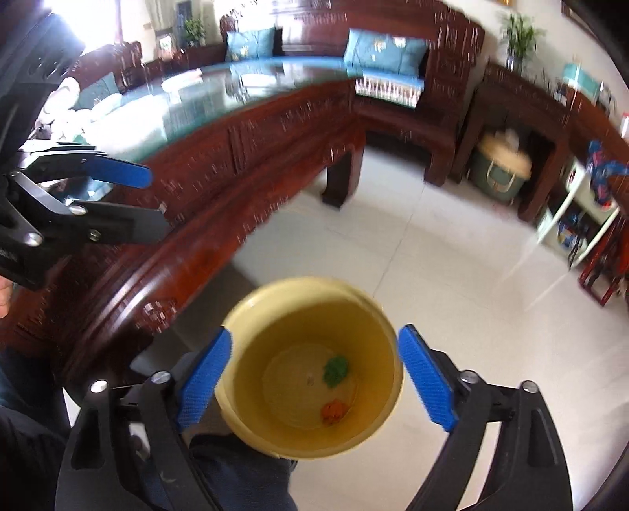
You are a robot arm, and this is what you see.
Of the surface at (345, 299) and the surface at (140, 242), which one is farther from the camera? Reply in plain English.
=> The surface at (345, 299) is farther.
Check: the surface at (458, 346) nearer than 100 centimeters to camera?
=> Yes.
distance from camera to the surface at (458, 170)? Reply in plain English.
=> Depth: 99.9 centimeters.
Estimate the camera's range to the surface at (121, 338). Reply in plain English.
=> It's roughly 26.7 centimeters from the lens.
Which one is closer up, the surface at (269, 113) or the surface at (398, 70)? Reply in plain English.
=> Should be the surface at (269, 113).
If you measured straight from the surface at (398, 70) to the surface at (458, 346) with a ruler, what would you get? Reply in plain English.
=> They're about 138.6 centimeters apart.
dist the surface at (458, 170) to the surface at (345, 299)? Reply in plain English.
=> Roughly 105.4 centimeters in a straight line.
